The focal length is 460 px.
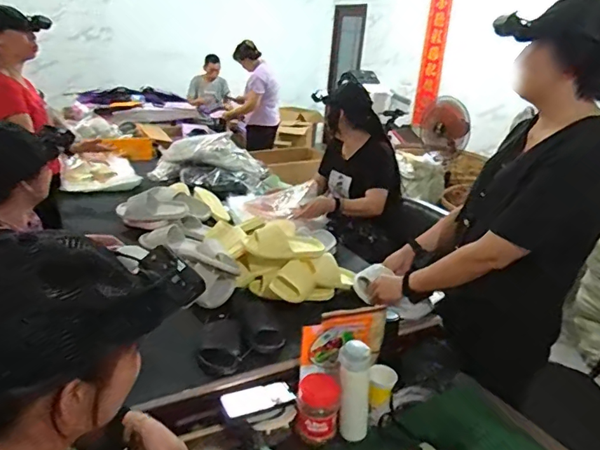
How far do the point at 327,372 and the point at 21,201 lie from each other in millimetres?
824

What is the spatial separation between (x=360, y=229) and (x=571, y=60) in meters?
1.026

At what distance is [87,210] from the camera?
5.345ft

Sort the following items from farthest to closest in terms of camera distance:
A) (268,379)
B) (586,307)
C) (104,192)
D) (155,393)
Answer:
(586,307)
(104,192)
(268,379)
(155,393)

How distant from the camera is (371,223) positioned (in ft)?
6.128

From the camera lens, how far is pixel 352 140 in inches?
76.05

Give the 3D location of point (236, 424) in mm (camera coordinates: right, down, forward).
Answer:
(-131, 409, 937)

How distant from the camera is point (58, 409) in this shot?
45.4cm

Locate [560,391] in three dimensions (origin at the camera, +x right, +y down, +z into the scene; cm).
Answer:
(89.5, 57.3, 157.3)

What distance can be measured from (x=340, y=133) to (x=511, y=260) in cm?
108.3

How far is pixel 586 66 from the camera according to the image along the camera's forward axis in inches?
37.79

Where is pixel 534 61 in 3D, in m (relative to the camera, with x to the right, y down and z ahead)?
(0.512, -0.358, 1.002)

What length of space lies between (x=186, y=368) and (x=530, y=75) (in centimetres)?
98.9

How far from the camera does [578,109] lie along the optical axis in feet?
3.301

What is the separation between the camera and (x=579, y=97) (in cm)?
99.3

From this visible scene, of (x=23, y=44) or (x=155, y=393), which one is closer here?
(x=155, y=393)

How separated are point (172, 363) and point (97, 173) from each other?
4.232ft

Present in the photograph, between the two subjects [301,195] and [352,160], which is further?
[352,160]

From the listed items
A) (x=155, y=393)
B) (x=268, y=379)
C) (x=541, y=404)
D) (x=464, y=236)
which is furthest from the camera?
(x=541, y=404)

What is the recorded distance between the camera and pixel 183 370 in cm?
98.2

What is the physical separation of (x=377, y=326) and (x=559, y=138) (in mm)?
576

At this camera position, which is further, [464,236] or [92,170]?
[92,170]

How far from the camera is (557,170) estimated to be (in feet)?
3.257
